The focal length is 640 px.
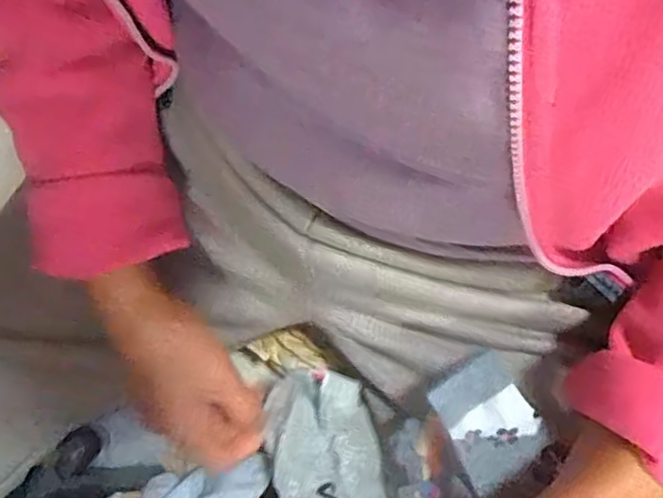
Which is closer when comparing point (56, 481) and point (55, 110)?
point (55, 110)

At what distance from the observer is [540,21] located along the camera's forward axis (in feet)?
0.608

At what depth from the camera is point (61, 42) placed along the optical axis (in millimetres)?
360

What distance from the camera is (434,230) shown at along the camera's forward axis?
314 mm

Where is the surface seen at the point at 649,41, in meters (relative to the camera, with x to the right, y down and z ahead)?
(0.084, -0.054, 0.171)

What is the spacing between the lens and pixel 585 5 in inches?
6.94

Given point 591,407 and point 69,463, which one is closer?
point 591,407

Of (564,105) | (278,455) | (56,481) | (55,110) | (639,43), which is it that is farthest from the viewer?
(56,481)

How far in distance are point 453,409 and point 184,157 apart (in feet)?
0.774

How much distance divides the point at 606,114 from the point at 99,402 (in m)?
0.396

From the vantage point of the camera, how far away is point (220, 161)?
40.0 centimetres

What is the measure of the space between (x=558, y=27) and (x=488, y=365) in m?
0.233

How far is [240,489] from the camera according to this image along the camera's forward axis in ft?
1.442

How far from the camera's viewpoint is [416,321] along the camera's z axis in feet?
1.330

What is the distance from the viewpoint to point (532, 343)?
0.390 m

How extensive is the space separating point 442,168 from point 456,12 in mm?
82

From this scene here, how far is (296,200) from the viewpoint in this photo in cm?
36.8

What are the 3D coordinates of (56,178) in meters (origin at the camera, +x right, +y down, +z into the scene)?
(-0.149, -0.037, 0.359)

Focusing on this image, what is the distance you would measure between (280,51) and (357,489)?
0.923ft

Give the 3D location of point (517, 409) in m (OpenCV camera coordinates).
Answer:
(0.109, 0.094, 0.365)

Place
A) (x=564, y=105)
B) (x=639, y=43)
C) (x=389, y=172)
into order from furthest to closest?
(x=389, y=172) → (x=564, y=105) → (x=639, y=43)

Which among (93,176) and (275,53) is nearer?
(275,53)

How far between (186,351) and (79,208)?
9.9 cm
